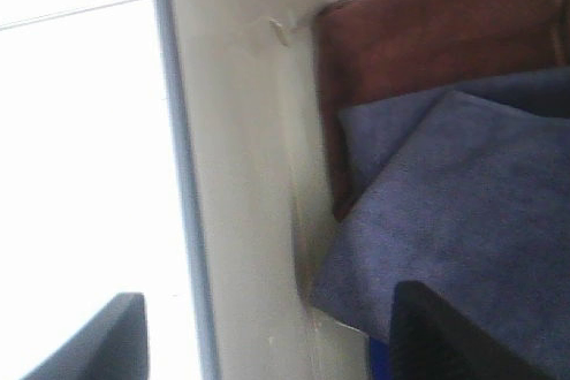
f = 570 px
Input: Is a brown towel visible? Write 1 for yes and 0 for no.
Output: 1
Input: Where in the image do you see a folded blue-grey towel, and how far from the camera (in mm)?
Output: (491, 189), 339 mm
